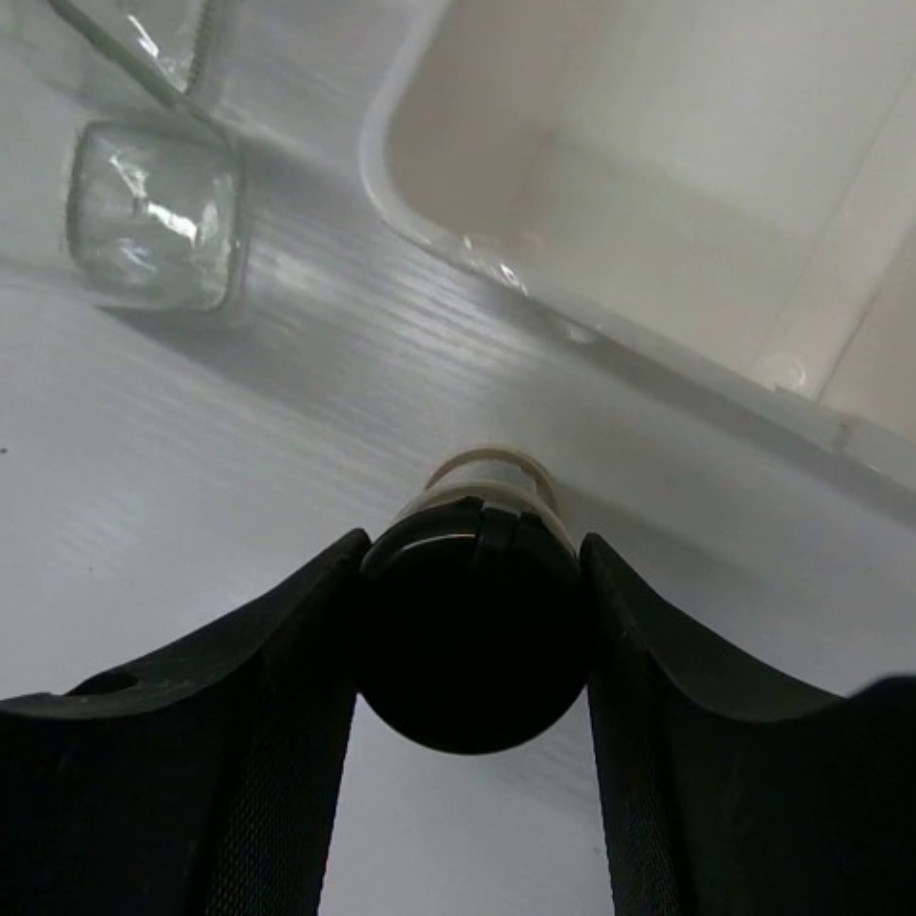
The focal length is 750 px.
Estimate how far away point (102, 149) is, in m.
0.215
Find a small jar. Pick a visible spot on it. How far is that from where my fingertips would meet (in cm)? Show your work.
Where the fingertips would meet: pixel (474, 548), depth ~ 14.9 cm
Small jar: pixel (472, 649), depth ~ 11.6 cm
Forward = object depth - fingertip depth = 11.6 - 14.9 = -3.3 cm
Right of the fingertips ~ 0.1 cm
Down from the fingertips ~ 1.1 cm
Straight-line distance = sqrt(forward**2 + right**2 + down**2) = sqrt((-3.3)**2 + 0.1**2 + 1.1**2) = 3.5 cm
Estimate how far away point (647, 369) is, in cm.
21.4
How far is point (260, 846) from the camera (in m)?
0.083
